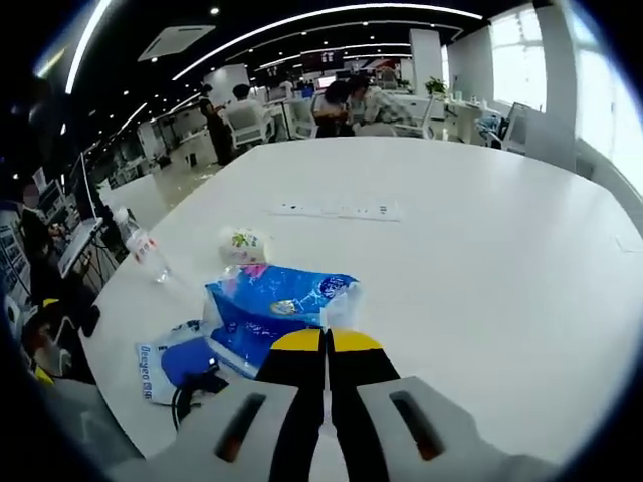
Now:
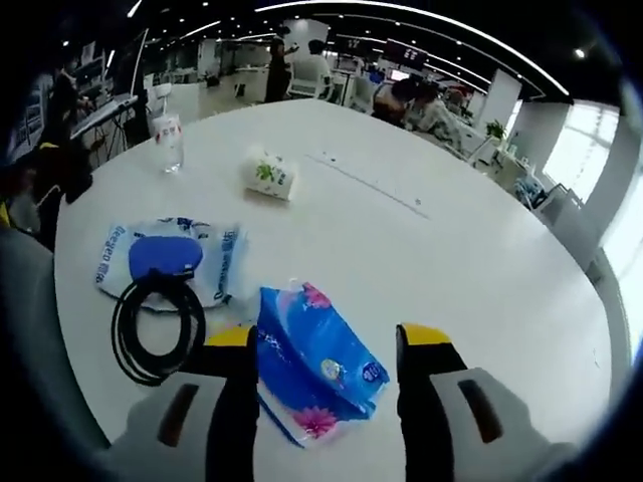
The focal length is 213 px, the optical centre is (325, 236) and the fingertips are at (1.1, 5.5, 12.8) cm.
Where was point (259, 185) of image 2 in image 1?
[236, 254]
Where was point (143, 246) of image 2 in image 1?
[170, 357]
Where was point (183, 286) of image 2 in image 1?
[215, 377]
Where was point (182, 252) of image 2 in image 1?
[202, 351]
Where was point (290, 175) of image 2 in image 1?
[261, 240]
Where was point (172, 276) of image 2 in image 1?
[203, 373]
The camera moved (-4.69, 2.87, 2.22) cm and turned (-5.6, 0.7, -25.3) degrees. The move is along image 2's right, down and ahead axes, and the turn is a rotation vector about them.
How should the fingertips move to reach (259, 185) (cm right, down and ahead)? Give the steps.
Match in image 1: (236, 254)
Lens distortion: too large to triangulate
Estimated depth: about 30.4 cm
Right of the camera: about -10.0 cm
Down from the camera: about -7.8 cm
Offset = (right, down, depth) - fingertips = (-10.0, -7.8, 30.4) - (1.1, 5.5, 12.8) = (-11.1, -13.3, 17.6) cm
Between the fingers? no
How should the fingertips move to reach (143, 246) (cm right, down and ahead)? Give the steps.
Match in image 1: (170, 357)
Lens distortion: too large to triangulate
Estimated depth: about 19.6 cm
Right of the camera: about -23.3 cm
Down from the camera: about 1.2 cm
Offset = (right, down, depth) - fingertips = (-23.3, 1.2, 19.6) - (1.1, 5.5, 12.8) = (-24.4, -4.3, 6.8) cm
Between the fingers? no
